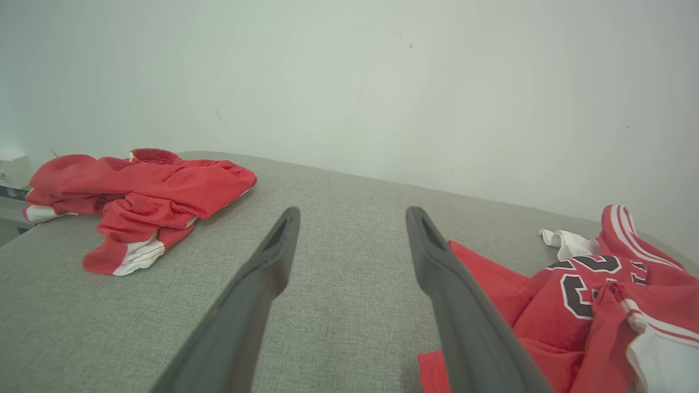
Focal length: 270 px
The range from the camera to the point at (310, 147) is 0.644 metres.
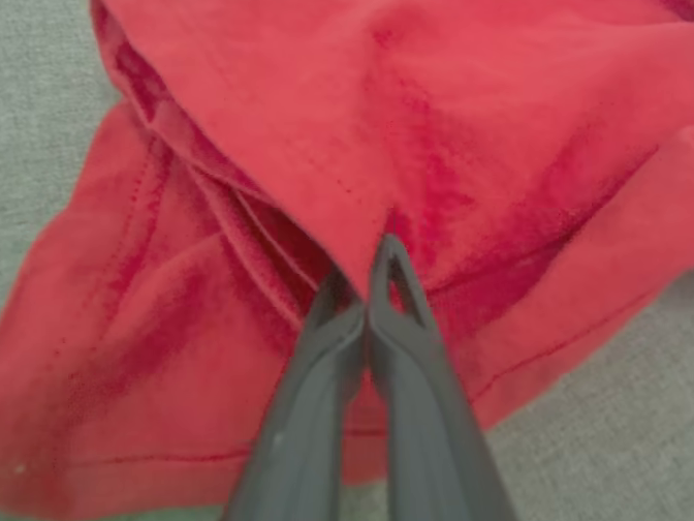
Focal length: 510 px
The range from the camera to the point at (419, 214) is 0.116 metres.
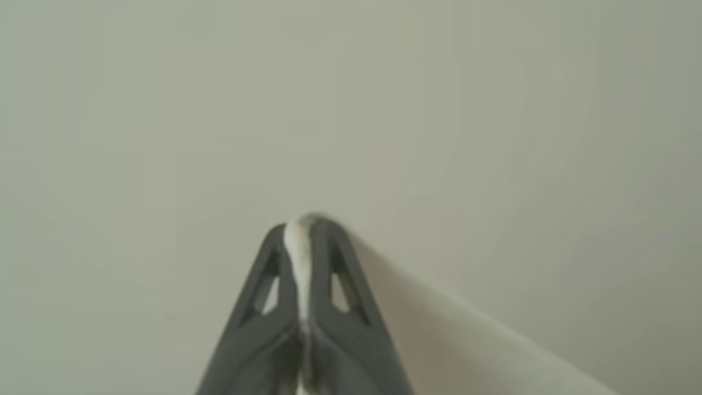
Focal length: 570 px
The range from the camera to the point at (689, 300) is 0.351 metres.
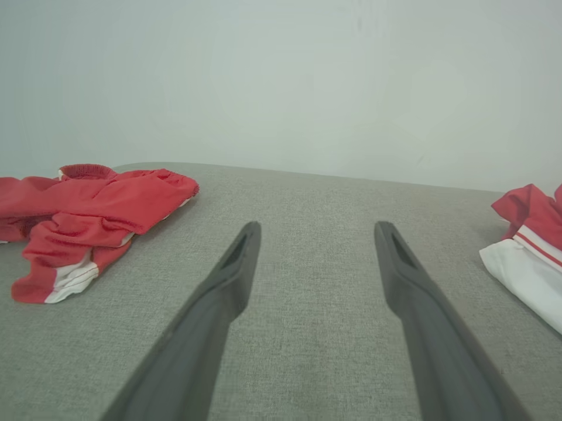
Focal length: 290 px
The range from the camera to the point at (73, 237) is 0.254 metres.
